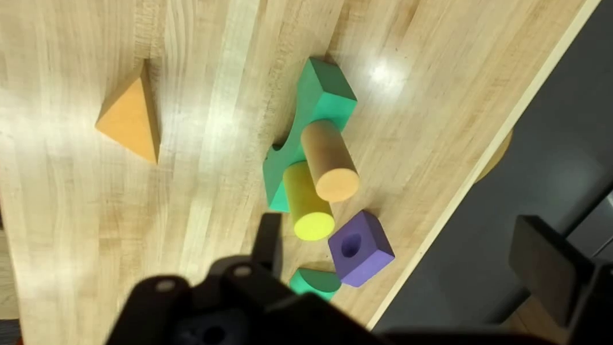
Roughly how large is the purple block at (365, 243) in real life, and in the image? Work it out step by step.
Physical size ≈ 8.8 cm
Edges: (335, 269), (383, 230)
Size in pixels = √((383 - 335)² + (269 - 230)²) = 62 px
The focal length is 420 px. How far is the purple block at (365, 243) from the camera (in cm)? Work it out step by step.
Distance from the camera = focal length × physical size / size in pixels = 420 × 8.8 / 62 = 59.6 cm
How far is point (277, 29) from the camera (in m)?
0.418
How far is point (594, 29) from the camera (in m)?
1.661
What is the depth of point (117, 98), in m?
0.398
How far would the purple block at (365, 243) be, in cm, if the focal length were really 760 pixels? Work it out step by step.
Distance from the camera = focal length × physical size / size in pixels = 760 × 8.8 / 62 = 107.9 cm
